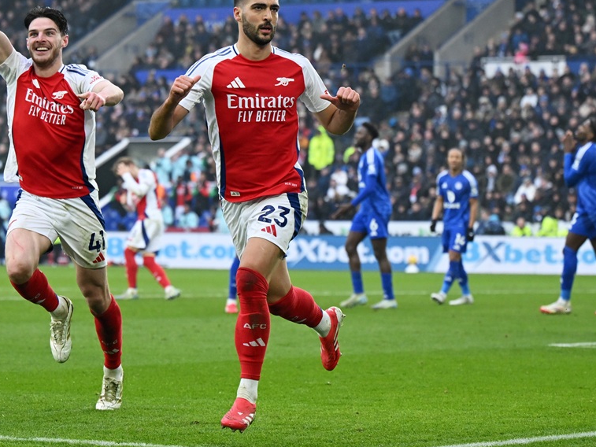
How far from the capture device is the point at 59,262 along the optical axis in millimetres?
33677

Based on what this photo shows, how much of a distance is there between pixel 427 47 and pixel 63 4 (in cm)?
1506

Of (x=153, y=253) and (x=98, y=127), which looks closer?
(x=153, y=253)

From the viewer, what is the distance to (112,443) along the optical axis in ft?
21.6

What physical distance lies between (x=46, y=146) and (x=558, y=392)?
149 inches

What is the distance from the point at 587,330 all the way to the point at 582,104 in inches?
708

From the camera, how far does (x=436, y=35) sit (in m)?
39.9

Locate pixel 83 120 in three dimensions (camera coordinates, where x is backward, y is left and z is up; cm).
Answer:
(-809, 132, 64)

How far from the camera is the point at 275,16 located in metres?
7.53

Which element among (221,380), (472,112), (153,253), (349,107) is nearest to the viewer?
(349,107)

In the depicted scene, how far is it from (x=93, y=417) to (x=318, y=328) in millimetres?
1503

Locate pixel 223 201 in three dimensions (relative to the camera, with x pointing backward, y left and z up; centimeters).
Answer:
(-766, 44, 13)

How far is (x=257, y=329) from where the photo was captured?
7097mm

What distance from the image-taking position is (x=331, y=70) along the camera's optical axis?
37.5 metres

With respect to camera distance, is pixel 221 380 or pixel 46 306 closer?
pixel 46 306

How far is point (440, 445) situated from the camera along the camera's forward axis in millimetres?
6609

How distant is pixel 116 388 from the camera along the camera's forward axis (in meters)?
7.97

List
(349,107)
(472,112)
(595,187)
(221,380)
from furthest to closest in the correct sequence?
(472,112), (595,187), (221,380), (349,107)

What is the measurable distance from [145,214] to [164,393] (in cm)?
1154

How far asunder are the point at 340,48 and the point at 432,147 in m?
7.04

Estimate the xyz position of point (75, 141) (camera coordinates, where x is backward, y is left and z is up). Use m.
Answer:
(-8.09, 1.37, 0.51)

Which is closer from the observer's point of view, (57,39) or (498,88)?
(57,39)

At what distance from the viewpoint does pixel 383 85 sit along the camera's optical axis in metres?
36.5
